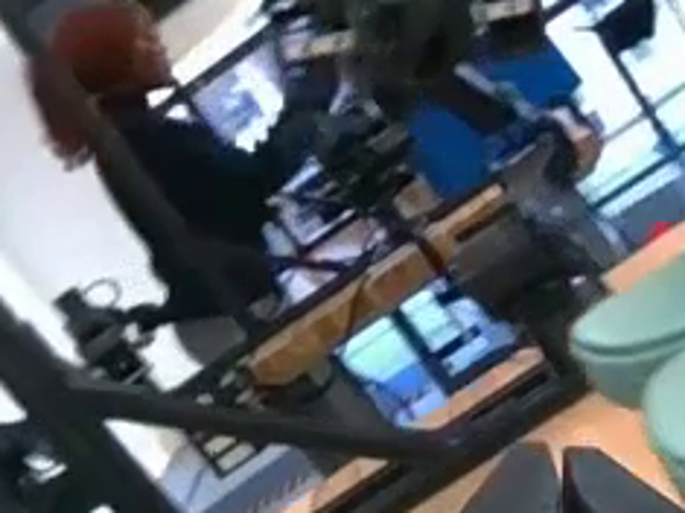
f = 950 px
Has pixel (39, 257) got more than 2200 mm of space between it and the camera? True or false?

True

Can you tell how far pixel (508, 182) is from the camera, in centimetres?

Close to 73.7 cm.

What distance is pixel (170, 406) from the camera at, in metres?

About 0.768 m.

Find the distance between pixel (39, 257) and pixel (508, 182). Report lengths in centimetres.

Approximately 343.6 cm.

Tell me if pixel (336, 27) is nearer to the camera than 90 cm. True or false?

True

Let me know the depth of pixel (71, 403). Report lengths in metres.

Somewhere near 0.763 m.

